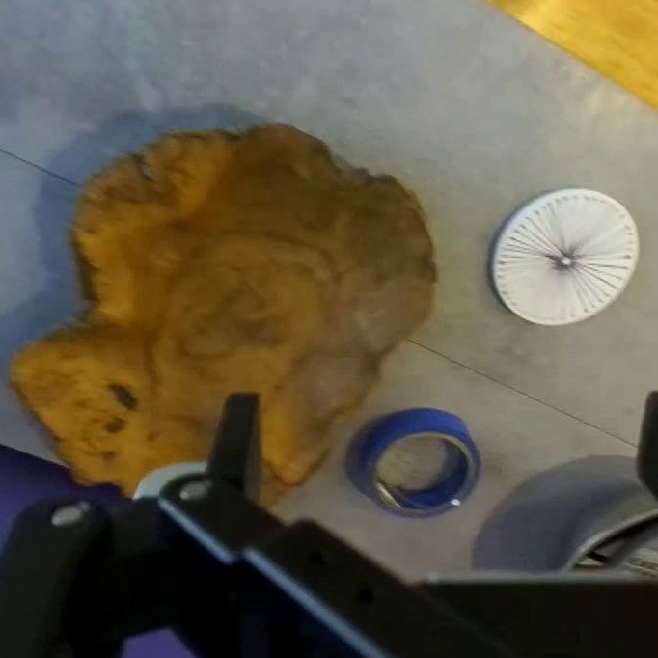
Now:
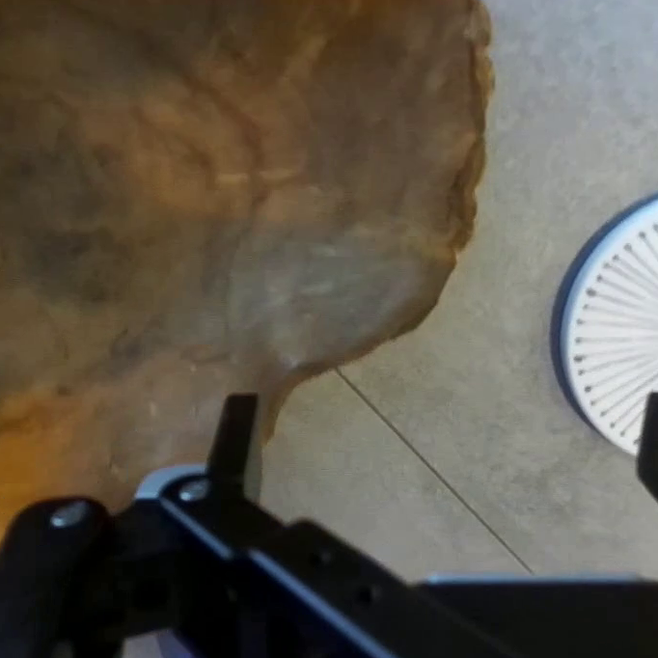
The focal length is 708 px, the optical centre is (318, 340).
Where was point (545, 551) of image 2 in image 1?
[520, 379]
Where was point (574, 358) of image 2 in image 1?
[503, 293]
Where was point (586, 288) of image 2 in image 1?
[498, 261]
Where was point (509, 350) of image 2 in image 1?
[473, 297]
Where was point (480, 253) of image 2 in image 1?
[444, 260]
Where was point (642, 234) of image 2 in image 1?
[515, 230]
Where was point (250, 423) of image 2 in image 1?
on the gripper
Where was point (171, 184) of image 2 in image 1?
[295, 284]
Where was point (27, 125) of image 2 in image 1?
[224, 282]
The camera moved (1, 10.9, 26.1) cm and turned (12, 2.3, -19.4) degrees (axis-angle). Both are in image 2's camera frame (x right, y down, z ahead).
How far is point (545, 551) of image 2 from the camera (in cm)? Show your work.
In image 1: (520, 379)
Lens distortion: small
With the camera's turn undone = (520, 379) rotated by (-12, -2.3, 19.4) degrees = (448, 591)
Parallax in x = 448 − 545 = -97 px
Pixels from centre = 448 − 318 = 130 px
Depth = (focal length × move right − pixels from centre × move ahead) / parallax = (708 × 1 − 130 × 26.1) / (-97) = (708 − 3393) / (-97) = -2685 / (-97) = 27.7 cm
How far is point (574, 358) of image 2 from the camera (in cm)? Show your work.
In image 1: (503, 293)
Lens distortion: small
With the camera's turn undone = (503, 293) rotated by (-12, -2.3, 19.4) degrees = (456, 499)
Parallax in y = 499 − 358 = 141 px
Pixels from centre = 499 − 340 = 159 px
Depth = (focal length × move down − pixels from centre × move ahead) / parallax = (708 × 10.9 − 159 × 26.1) / 141 = (7717.2 − 4149.9) / 141 = 3567.3 / 141 = 25.3 cm
